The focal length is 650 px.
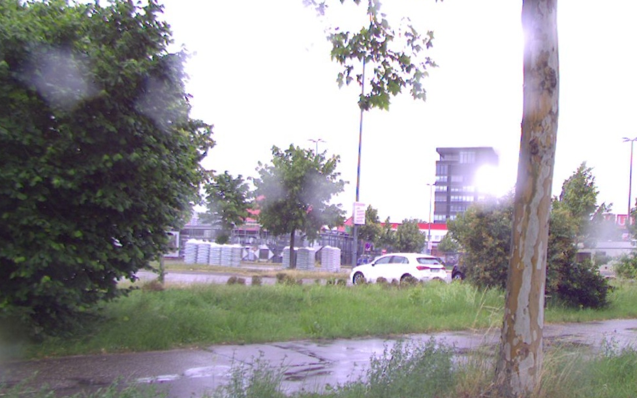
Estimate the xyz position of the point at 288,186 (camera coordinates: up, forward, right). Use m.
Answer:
(0.65, 37.49, -1.64)

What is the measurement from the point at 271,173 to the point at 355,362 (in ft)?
99.3

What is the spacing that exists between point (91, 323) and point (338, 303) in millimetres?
6408

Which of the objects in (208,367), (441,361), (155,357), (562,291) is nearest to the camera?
(441,361)

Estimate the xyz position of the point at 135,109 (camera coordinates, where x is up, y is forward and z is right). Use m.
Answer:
(1.33, 10.86, -2.88)

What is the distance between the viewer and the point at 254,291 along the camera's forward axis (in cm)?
1582

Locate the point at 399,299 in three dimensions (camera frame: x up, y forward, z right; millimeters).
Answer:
(-2365, 15631, 2010)

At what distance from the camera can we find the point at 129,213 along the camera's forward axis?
9209 millimetres

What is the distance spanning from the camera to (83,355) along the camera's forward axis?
28.1 feet

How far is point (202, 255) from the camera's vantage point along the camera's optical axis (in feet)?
137

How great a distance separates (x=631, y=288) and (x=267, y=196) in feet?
73.6

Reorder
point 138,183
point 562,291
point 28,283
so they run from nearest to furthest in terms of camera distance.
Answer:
point 28,283 → point 138,183 → point 562,291

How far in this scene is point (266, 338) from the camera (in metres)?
10.5

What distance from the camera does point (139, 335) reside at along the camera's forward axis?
9.53m

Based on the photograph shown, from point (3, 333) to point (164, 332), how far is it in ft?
6.84

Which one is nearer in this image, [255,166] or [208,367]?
[208,367]

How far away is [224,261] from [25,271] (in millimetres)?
32998

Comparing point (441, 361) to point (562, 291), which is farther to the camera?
point (562, 291)

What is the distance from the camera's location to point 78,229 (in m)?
8.89

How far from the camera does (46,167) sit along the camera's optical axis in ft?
27.8

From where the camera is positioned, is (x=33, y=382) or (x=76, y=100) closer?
(x=33, y=382)

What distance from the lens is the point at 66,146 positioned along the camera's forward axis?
8.79 meters

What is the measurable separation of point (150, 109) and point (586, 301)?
13442 millimetres
